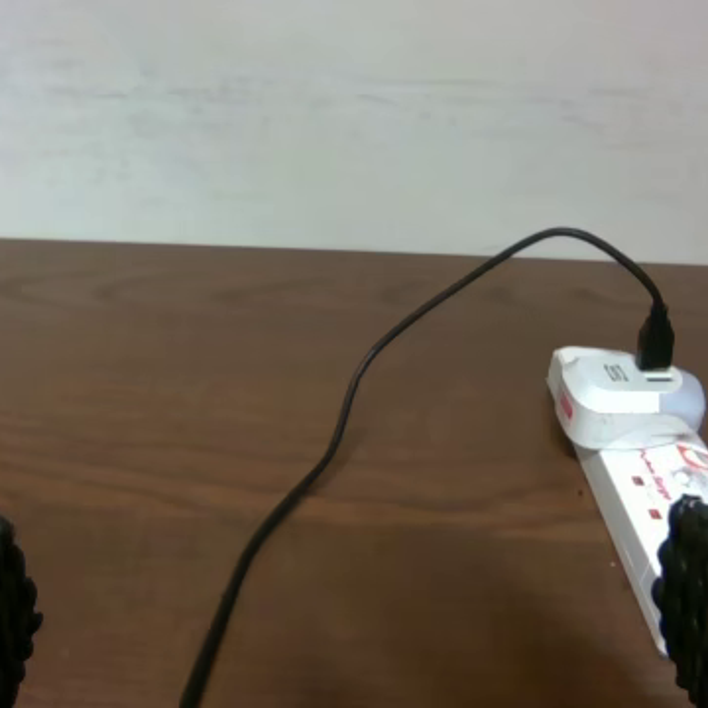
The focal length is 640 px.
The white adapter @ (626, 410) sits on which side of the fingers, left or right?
right
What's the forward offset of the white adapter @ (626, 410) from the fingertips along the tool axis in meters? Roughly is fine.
0.21 metres
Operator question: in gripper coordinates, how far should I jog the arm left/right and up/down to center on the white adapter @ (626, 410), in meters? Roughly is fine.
right by 0.15 metres and down by 0.09 metres
